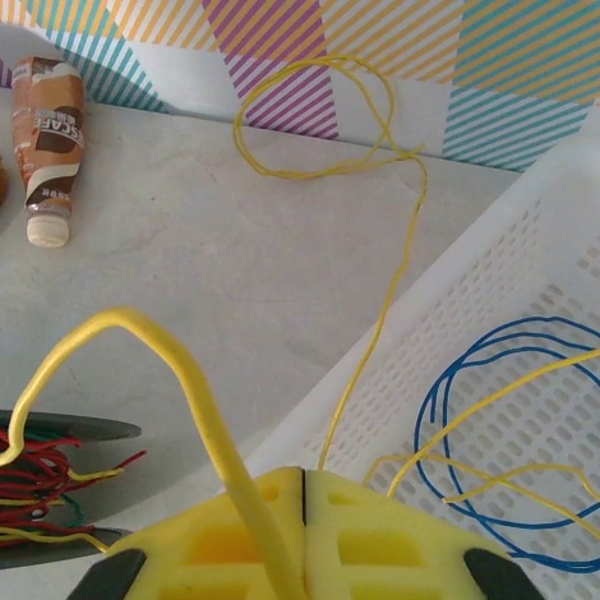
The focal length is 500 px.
In the real world, the longest dimension of the bottle @ (49, 88) is about 16.7 cm.
Between the white perforated basket @ (596, 241) and the bottle @ (49, 88), the distance is 44.9 cm.
Comparing the white perforated basket @ (596, 241) with the bottle @ (49, 88), the nearer to the camera is the white perforated basket.
